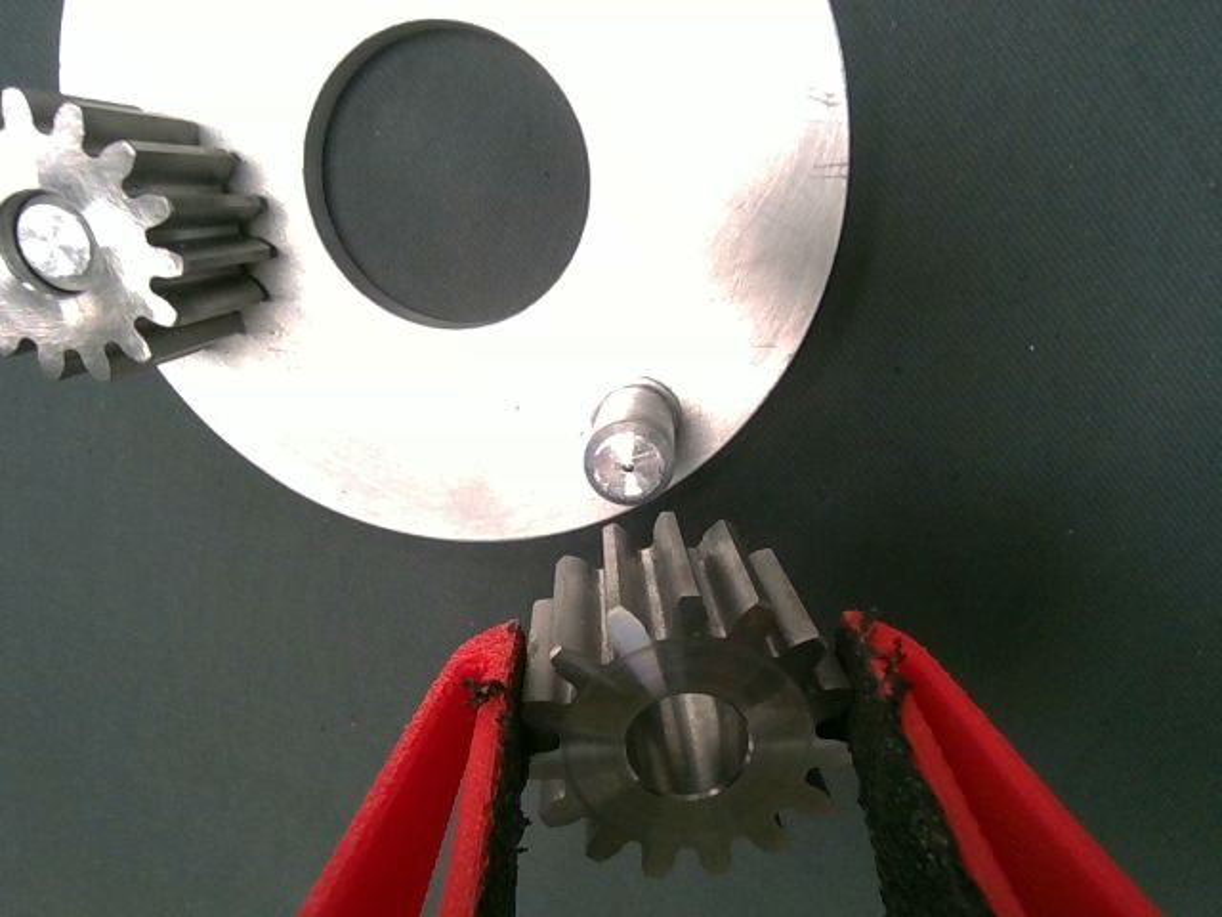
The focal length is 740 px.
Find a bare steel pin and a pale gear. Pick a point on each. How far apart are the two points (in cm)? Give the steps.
Bare steel pin: at (631, 440), depth ≈ 11.4 cm
Pale gear: at (115, 241), depth ≈ 10.6 cm
Gap in the image plane ≈ 8.1 cm
Depth gap = 11.4 − 10.6 = 0.8 cm
Distance = √(gap in the image plane² + depth gap²) = √(8.1² + 0.8²) = 8.1 cm
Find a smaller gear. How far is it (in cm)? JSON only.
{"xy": [678, 715], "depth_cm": 8.9}
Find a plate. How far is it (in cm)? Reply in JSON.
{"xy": [764, 191], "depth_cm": 12.5}
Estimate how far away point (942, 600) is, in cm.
15.3
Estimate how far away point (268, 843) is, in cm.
18.5
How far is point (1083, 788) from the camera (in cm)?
16.4
